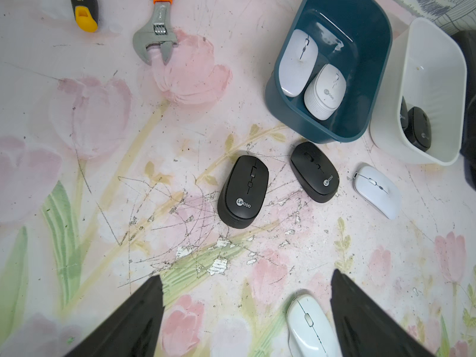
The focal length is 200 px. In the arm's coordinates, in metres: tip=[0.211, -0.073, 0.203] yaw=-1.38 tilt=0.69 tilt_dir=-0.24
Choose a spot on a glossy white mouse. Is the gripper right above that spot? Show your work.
Glossy white mouse: pixel (300, 53)
Where the gripper would land: (202, 233)
Error right in the picture ≈ 0.141 m
Error up in the picture ≈ 0.259 m
Picture right, in the arm's axes = (cos(yaw), sin(yaw)) = (cos(-1.38), sin(-1.38)) = (0.190, -0.982)
Picture up, in the arm's axes = (-sin(yaw), cos(yaw)) = (0.982, 0.190)
Move = error right × picture right + error up × picture up = 0.141 × (0.190, -0.982) + 0.259 × (0.982, 0.190) = (0.281, -0.089) m
Goal = tip + move = (0.211, -0.073) + (0.281, -0.089) = (0.492, -0.162) m
Distance to move = √(0.281² + (-0.089)²) = 0.295 m
Lined up (within 0.02 m)? 0.295 ≥ 0.02, so no
